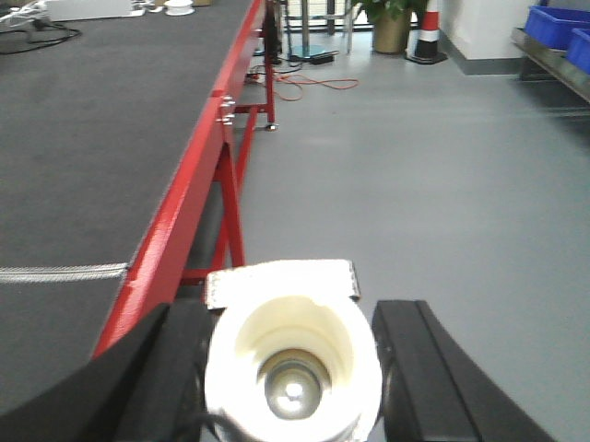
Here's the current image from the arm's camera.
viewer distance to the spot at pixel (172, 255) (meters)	0.7
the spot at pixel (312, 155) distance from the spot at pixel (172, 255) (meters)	1.8
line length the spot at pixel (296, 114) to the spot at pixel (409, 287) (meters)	1.5
